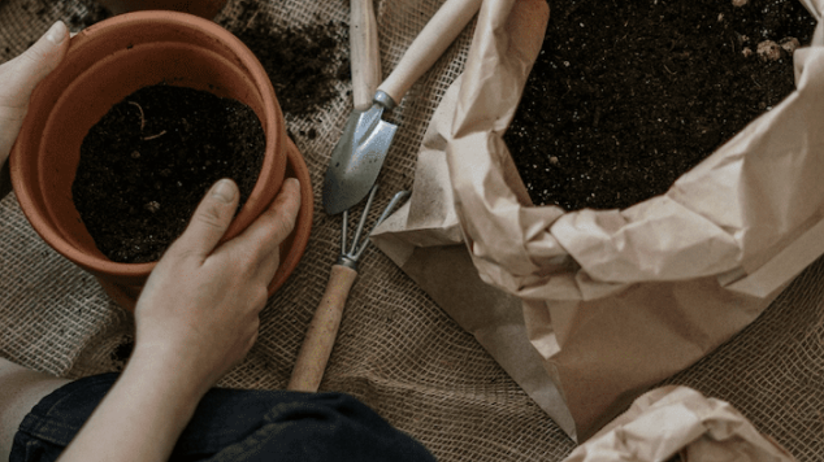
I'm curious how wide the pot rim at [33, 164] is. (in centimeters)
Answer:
The pot rim at [33, 164] is roughly 18.9 cm across.
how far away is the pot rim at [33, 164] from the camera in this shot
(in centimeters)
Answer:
Judging by eye, the pot rim at [33, 164] is 72.9 cm from the camera.
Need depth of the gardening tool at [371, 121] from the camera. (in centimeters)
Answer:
Judging by eye, the gardening tool at [371, 121] is 81.0 cm from the camera.
